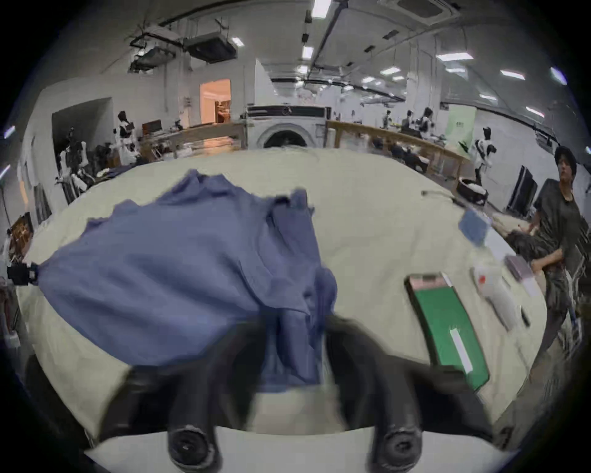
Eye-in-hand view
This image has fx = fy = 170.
Question: I need to know which of the spot at pixel <350, 269> and the spot at pixel <325, 230> is farther from the camera.
Answer: The spot at pixel <325, 230>

Question: I need to know which of the spot at pixel <297, 350> and the spot at pixel <359, 182> is farther from the camera.
Answer: The spot at pixel <359, 182>

Question: I need to know which of the spot at pixel <309, 383> and the spot at pixel <308, 84> is farther from the camera.
Answer: The spot at pixel <308, 84>

Question: how far is it the spot at pixel <350, 269> to the spot at pixel <297, 350>
(in metres)
Answer: 0.129 m

Question: If I'm looking through this camera, how far away is the spot at pixel <281, 351> in metres?
Answer: 0.091 m

